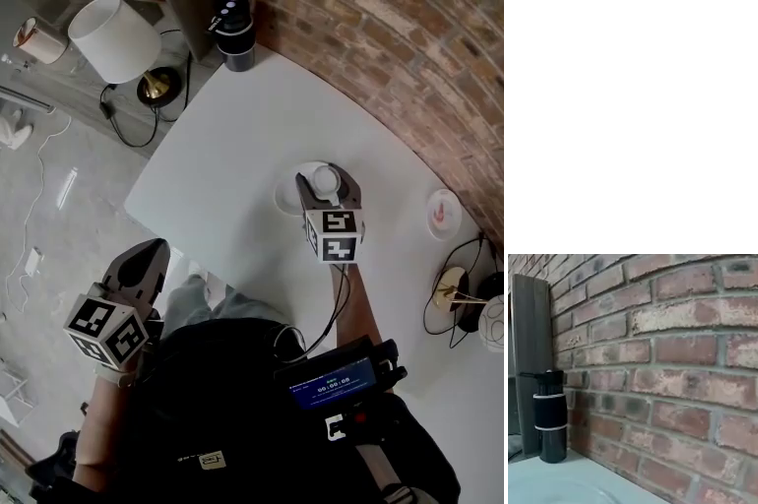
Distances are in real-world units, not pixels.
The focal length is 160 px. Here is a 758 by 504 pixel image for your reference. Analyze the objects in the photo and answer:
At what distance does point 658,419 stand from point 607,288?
31.0 centimetres

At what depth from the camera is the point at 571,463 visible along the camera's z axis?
38.2cm

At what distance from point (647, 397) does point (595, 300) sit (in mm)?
268

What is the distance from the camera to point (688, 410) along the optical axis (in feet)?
0.990

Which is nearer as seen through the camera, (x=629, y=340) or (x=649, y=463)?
(x=649, y=463)

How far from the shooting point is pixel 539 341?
0.491 metres

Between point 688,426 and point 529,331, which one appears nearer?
point 688,426

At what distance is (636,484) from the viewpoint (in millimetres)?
340

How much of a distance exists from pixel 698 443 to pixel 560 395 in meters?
0.309

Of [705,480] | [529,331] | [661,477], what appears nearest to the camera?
[705,480]

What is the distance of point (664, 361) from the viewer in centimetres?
33.1

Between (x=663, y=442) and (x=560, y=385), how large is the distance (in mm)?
269

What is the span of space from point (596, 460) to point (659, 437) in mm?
201

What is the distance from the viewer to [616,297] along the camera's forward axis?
0.389 meters

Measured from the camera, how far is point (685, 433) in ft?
0.987

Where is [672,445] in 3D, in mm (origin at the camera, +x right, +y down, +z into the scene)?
(79, 116, 311)

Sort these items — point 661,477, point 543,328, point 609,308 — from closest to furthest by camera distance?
point 661,477
point 609,308
point 543,328

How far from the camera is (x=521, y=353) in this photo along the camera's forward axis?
0.435 meters

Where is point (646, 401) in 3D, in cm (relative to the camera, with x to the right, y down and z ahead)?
(2.6, 4.2, 34.7)

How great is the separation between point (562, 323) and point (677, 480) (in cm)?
51.6

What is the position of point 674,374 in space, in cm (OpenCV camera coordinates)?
(7.2, -0.9, 32.0)

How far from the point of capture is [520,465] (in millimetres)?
320

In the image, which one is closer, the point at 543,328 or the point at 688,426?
the point at 688,426
